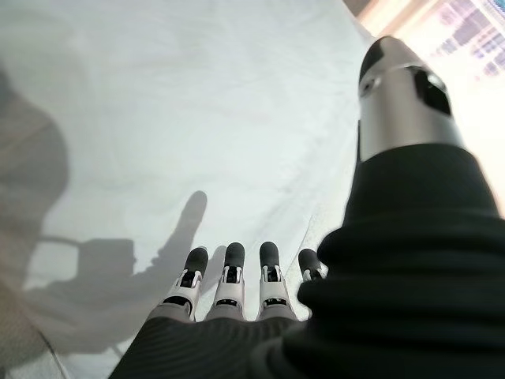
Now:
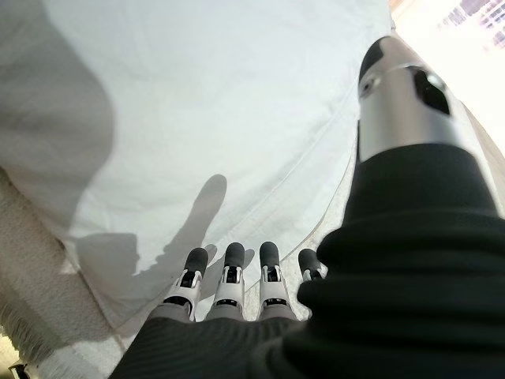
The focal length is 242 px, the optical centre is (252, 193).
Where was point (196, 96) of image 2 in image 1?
[171, 194]
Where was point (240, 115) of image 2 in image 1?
[211, 205]
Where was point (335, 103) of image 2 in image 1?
[303, 181]
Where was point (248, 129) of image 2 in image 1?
[218, 217]
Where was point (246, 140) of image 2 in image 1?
[216, 229]
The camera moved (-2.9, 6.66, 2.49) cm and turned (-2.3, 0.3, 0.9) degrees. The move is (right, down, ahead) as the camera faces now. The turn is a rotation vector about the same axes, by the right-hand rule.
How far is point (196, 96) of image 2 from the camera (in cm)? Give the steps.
Same point in image 1: (171, 194)
Lens distortion: small
With the camera's turn undone = (171, 194) rotated by (2.3, -0.3, -0.9) degrees = (169, 186)
Parallax in y = 186 - 96 = 90 px
Pixels from centre = 186 - 193 = -7 px
Depth = (focal length · move down - pixels from centre · move ahead) / parallax = (242 · 6.66 - (-7) · 2.49) / 90 = (1611.72 - (-17.43)) / 90 = 1629.15 / 90 = 18.1 cm
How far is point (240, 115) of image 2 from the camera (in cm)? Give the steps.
Same point in image 1: (211, 205)
Lens distortion: small
With the camera's turn undone = (211, 205) rotated by (2.3, -0.3, -0.9) degrees = (210, 196)
Parallax in y = 196 - 115 = 81 px
Pixels from centre = 196 - 193 = 3 px
Depth = (focal length · move down - pixels from centre · move ahead) / parallax = (242 · 6.66 - 3 · 2.49) / 81 = (1611.72 - 7.47) / 81 = 1604.25 / 81 = 19.8 cm
